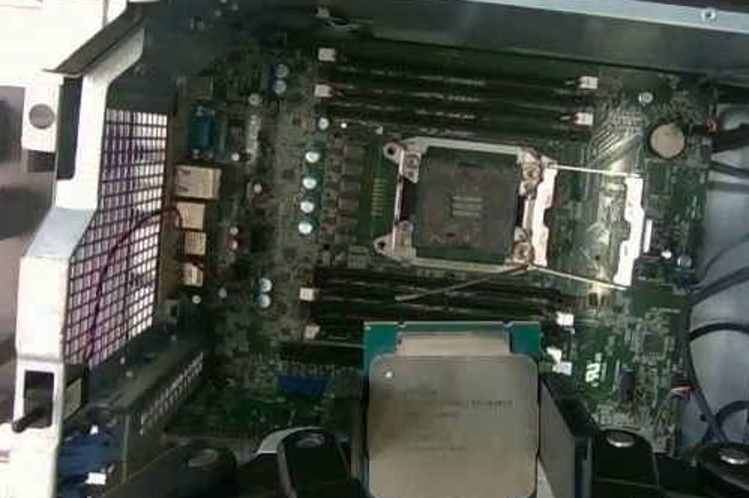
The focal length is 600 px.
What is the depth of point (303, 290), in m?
0.335
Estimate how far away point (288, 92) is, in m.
0.349
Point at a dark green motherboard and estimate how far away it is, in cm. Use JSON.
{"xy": [397, 171], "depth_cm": 35.1}
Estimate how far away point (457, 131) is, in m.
0.351
